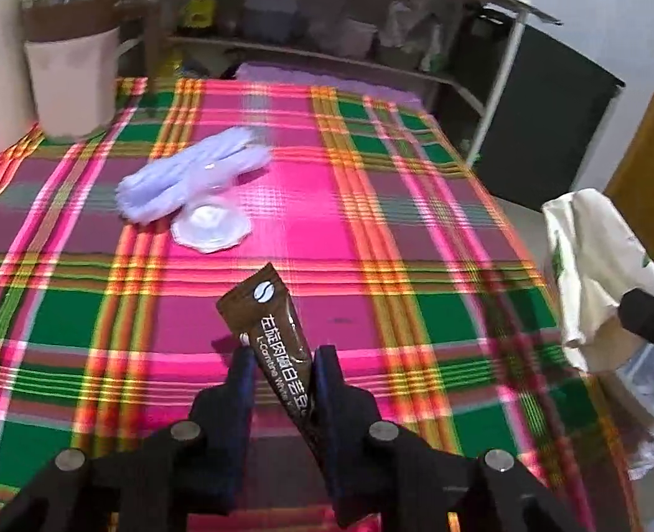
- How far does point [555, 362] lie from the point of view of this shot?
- 0.207m.
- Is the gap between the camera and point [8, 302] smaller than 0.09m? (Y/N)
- N
